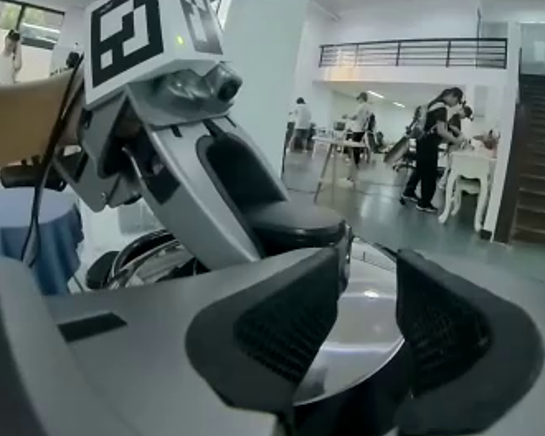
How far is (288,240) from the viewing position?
0.507 ft

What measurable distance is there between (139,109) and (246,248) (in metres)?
0.094

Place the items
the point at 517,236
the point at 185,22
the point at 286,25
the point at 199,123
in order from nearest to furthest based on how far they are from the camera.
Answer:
1. the point at 185,22
2. the point at 199,123
3. the point at 286,25
4. the point at 517,236

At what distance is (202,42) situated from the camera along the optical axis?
0.146 m

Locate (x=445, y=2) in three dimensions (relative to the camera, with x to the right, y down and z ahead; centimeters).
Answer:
(408.8, -534.2, 364.0)

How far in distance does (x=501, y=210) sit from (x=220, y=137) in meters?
2.426

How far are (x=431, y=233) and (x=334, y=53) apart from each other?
21.064ft

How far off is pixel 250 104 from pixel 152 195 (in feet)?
2.786

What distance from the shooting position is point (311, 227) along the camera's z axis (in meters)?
0.156

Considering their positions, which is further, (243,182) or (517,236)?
(517,236)

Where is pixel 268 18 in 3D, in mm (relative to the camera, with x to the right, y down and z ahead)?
(-71, -724, 771)

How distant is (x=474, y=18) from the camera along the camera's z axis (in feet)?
10.763

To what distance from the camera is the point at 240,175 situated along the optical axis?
0.214 meters

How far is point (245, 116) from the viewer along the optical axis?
0.906 m

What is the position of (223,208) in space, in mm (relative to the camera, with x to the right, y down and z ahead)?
(-26, -4, 146)

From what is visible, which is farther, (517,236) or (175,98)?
(517,236)

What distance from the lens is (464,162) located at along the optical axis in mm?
1929

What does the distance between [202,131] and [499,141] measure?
2407mm

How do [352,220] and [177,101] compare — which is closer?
[177,101]

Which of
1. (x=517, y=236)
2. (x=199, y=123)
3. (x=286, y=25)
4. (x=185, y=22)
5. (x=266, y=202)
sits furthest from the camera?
(x=517, y=236)

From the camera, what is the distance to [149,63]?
0.388ft

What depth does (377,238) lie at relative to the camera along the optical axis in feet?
6.706

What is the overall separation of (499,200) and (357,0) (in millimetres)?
7337
